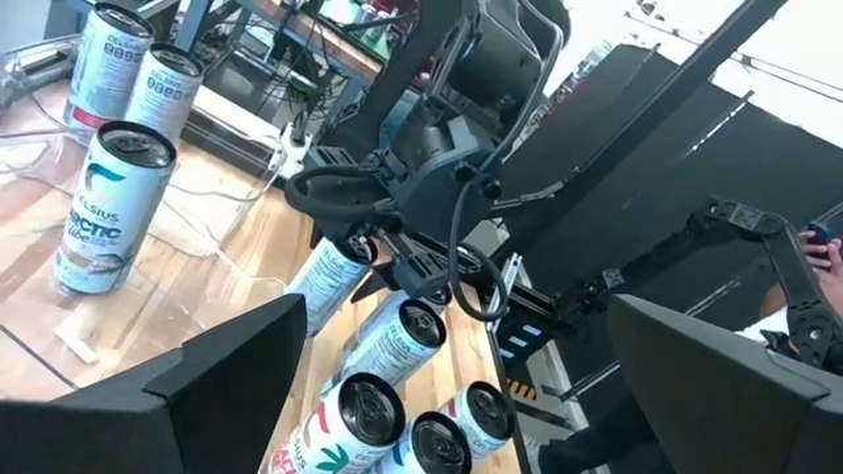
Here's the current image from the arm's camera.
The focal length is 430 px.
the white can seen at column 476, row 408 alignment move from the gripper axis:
right: 3 cm, down: 20 cm
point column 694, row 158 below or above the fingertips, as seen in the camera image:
above
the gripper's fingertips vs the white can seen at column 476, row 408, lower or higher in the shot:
higher
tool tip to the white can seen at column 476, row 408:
28 cm
